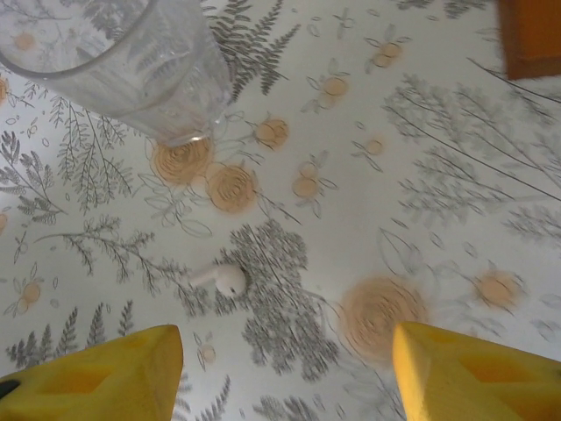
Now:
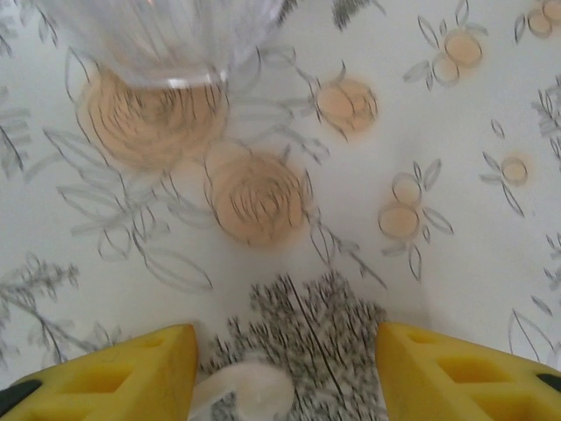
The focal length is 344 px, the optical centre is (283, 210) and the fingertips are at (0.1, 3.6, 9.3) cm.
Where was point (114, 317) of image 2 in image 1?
[170, 254]
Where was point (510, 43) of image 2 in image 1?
[364, 76]
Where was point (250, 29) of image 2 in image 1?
[215, 107]
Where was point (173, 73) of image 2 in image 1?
[185, 136]
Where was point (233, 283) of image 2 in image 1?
[222, 231]
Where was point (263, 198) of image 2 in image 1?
[232, 187]
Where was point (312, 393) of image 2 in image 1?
[264, 283]
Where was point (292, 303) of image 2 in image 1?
[251, 238]
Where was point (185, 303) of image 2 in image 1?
[200, 244]
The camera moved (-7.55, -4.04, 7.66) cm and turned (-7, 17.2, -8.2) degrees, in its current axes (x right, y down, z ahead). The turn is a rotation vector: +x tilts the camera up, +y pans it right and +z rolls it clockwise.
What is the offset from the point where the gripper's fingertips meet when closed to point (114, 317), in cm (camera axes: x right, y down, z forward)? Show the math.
Match in image 1: (170, 254)
Lens distortion: small
Corrected for the turn = (170, 254) rotated by (7, -17.2, 8.2) degrees = (37, 188)
Shift in y = 188 - 317 = -129 px
Pixels from centre = 188 - 210 = -22 px
Depth = (focal length · move down - pixels from centre · move ahead) / shift = (344 · (-4.04) - (-22) · 7.66) / (-129) = (-1389.76 - (-168.52)) / (-129) = -1221.24 / (-129) = 9.5 cm
Right of the camera = (x - centre x) · depth / focal length = (114 - 283) · 9.5 / 344 = -4.7 cm
Down from the camera = (y - centre y) · depth / focal length = (317 - 210) · 9.5 / 344 = 3.0 cm
From the fingertips = (right, down, depth) - fingertips = (-4.7, 3.0, 9.5) - (0.1, 3.6, 9.3) = (-4.8, -0.6, 0.2) cm
Between the fingers? maybe
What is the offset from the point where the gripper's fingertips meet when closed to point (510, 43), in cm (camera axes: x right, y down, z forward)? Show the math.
Match in image 1: (364, 76)
Lens distortion: small
Corrected for the turn = (364, 76) rotated by (7, -17.2, 8.2) degrees = (283, 36)
Shift in x = 283 - 510 = -227 px
Pixels from centre = 283 - 283 = 0 px
Depth = (focal length · move right - pixels from centre · move ahead) / shift = (344 · (-7.55) - 0 · 7.66) / (-227) = (-2597.2 - 0) / (-227) = -2597.2 / (-227) = 11.4 cm
Right of the camera ≈ 7.6 cm
Down from the camera ≈ -5.7 cm
From the fingertips = (right, down, depth) - fingertips = (7.6, -5.7, 11.4) - (0.1, 3.6, 9.3) = (7.5, -9.3, 2.1) cm
Between the fingers? no
